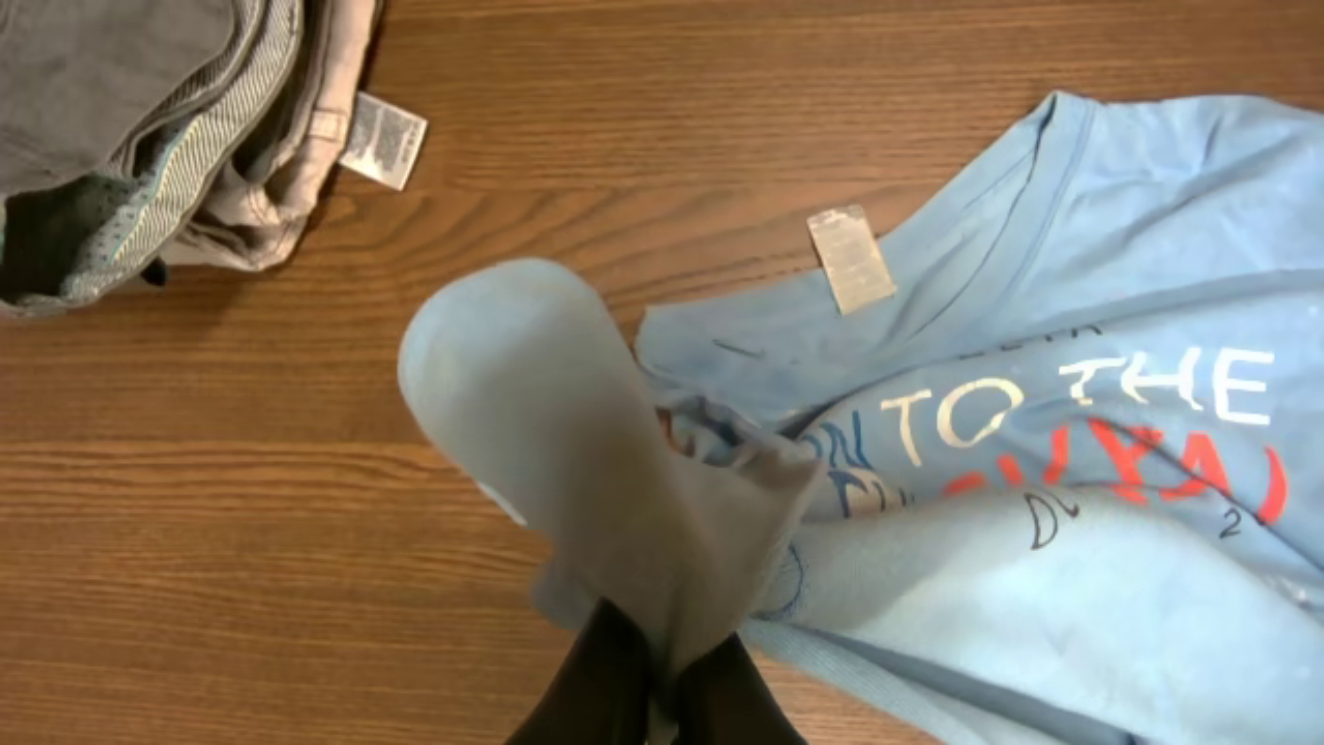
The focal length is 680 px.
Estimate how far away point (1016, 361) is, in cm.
30.5
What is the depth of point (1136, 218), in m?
0.304
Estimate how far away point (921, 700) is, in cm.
29.4
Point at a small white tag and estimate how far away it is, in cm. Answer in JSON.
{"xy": [857, 272], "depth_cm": 31.2}
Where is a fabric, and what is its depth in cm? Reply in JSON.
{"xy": [98, 54], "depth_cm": 26.8}
